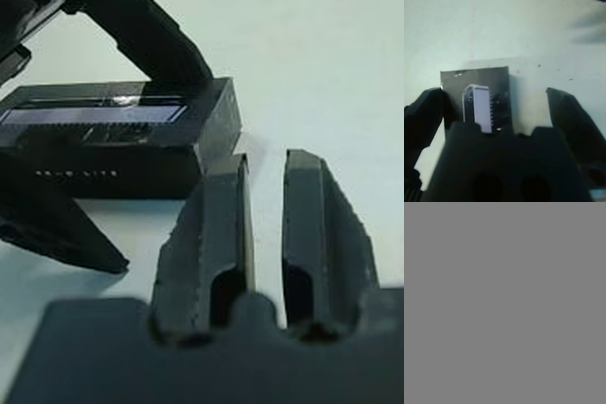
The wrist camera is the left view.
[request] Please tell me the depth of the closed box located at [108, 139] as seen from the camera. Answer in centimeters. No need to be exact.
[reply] 20 cm
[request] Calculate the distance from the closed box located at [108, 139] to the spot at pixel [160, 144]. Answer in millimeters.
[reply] 24 mm
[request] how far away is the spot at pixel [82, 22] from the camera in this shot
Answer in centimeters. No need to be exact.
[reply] 41 cm
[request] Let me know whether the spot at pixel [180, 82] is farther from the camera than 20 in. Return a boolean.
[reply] False
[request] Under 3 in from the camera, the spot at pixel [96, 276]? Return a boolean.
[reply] False
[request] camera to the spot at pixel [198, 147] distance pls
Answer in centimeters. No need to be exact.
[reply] 18 cm
